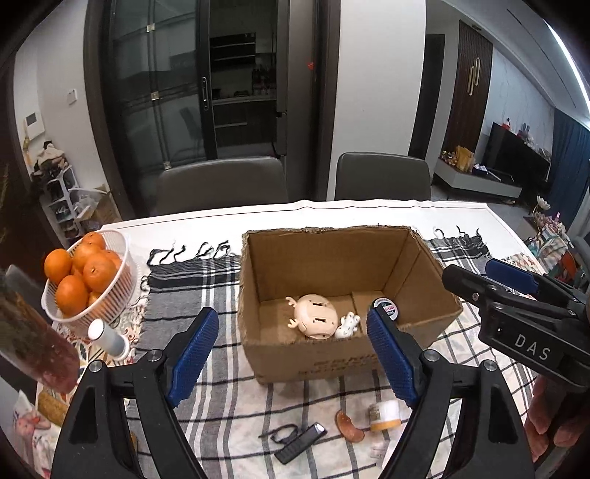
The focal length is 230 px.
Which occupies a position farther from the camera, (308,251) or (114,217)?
(114,217)

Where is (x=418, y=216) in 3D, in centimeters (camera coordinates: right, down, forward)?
(36.6, -9.9, 58.2)

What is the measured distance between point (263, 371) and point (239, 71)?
3607mm

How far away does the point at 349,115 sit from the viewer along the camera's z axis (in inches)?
45.92

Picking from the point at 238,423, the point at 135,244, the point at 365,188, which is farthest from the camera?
the point at 365,188

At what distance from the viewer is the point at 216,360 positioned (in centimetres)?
29.4

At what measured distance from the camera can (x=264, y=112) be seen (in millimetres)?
2713

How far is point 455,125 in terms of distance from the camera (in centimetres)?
185.9

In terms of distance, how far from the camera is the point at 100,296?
27.9 cm

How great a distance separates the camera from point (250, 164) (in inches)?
22.10

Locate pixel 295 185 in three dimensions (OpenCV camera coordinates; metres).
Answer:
(0.027, -0.515, 1.732)

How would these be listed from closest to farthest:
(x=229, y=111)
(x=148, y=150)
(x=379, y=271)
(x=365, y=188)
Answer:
(x=379, y=271) → (x=365, y=188) → (x=148, y=150) → (x=229, y=111)

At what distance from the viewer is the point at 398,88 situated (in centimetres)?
103.5

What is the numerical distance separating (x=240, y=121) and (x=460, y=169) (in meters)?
2.92

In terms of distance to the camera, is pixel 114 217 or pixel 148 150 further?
pixel 114 217

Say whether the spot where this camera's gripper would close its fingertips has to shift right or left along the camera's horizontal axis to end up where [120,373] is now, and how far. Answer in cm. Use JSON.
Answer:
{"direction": "left", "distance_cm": 6.7}

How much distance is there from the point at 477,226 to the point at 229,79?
346.8cm

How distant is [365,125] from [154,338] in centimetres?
147.7

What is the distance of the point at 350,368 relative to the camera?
0.25 meters

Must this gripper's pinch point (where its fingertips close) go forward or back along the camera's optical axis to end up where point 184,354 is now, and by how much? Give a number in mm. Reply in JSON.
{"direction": "back", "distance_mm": 55}

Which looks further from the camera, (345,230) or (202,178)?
(202,178)

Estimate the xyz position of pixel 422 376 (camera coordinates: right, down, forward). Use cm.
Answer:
(4.8, 4.6, 6.3)

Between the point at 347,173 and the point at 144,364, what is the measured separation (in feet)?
2.21

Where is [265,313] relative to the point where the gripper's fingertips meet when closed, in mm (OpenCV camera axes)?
(-42, 64, 217)

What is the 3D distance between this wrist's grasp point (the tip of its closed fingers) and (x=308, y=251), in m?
0.17

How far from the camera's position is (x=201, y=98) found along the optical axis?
1.04m

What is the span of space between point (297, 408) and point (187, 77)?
1534mm
